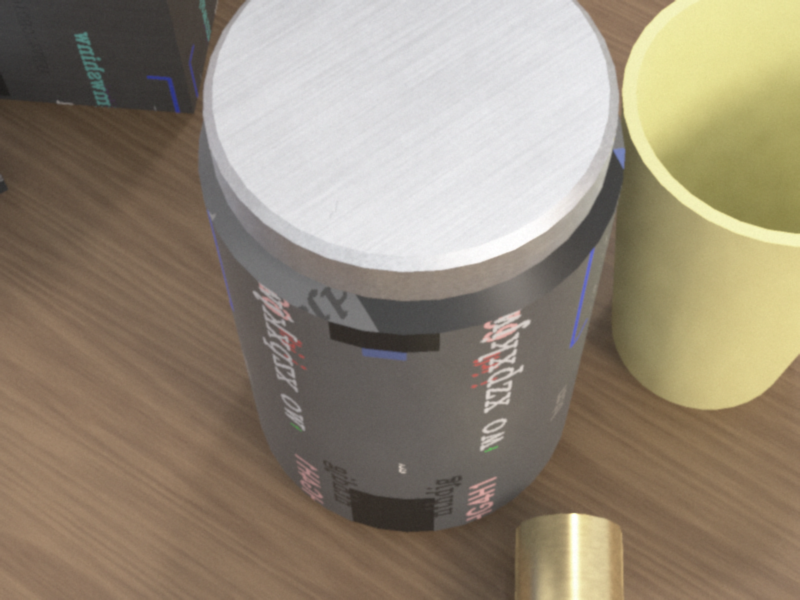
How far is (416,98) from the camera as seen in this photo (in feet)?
0.854

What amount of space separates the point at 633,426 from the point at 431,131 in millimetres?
151

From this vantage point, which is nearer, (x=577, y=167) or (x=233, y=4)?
(x=577, y=167)

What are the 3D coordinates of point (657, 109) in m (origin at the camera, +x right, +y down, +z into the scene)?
(0.063, -0.046, 0.335)

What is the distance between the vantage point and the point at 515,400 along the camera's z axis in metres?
0.301

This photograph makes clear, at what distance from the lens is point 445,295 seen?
254mm

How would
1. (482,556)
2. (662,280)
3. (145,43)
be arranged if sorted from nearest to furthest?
(662,280) → (482,556) → (145,43)

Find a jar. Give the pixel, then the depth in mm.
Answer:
(411, 239), 245 mm

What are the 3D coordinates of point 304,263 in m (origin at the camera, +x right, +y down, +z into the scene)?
(-0.018, -0.007, 0.253)

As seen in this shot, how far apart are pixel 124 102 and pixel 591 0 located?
0.155 meters

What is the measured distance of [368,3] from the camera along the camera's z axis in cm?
27.1

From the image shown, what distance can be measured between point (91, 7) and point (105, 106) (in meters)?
0.048

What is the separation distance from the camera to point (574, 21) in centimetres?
26.9

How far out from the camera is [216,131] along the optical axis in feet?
0.844

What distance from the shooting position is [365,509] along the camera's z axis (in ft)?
1.147

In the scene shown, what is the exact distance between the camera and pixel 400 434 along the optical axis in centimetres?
30.2

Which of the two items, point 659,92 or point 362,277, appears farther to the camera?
point 659,92
